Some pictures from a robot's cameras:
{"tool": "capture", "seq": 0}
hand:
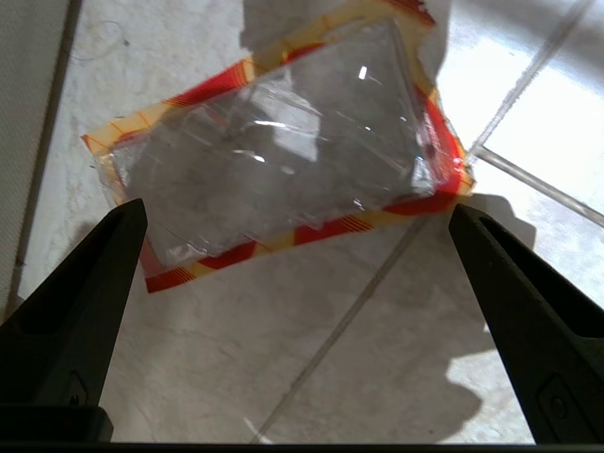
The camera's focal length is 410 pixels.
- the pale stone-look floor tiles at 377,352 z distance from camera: 0.16 m.
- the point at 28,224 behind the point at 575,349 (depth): 0.09 m.
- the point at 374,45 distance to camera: 0.12 m.
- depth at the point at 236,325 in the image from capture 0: 0.16 m.
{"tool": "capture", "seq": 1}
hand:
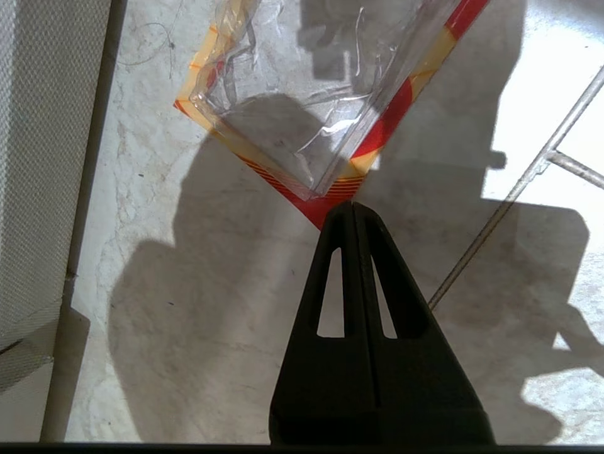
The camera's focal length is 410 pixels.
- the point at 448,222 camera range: 0.13 m.
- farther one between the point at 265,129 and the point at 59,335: The point at 59,335.
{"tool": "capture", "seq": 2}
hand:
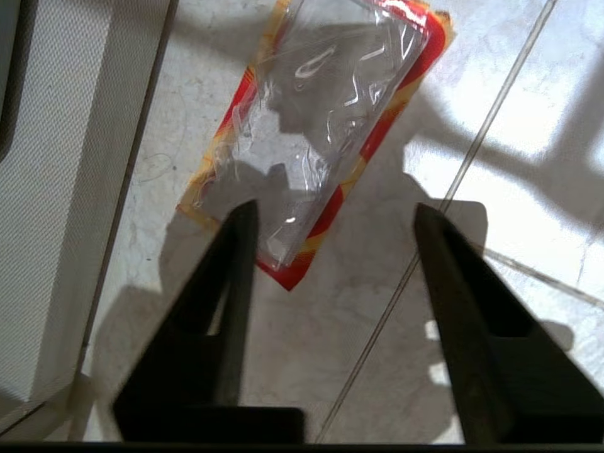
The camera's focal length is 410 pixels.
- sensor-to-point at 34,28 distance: 0.15 m.
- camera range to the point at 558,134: 0.16 m.
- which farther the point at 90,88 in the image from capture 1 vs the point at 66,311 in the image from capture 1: The point at 66,311 in the image from capture 1.
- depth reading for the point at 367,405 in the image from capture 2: 0.20 m.
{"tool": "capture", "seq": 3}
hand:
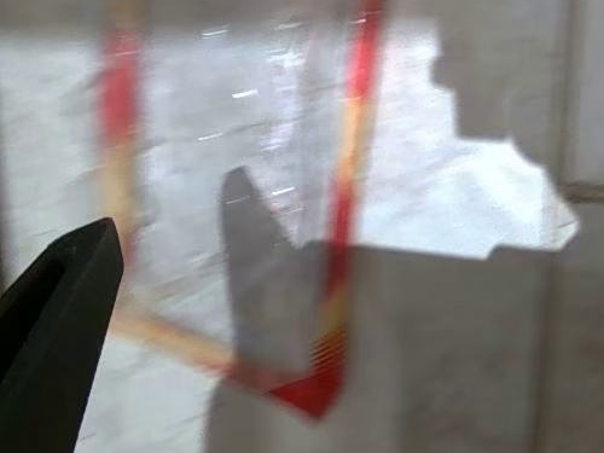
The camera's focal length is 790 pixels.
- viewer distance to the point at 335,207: 0.16 m.
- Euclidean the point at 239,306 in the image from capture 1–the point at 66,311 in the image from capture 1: 0.09 m.
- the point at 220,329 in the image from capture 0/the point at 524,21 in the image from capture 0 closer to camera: The point at 524,21 in the image from capture 0.
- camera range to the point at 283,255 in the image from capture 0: 0.15 m.
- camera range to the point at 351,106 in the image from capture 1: 0.12 m.
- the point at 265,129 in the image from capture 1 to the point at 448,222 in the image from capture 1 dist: 0.07 m.
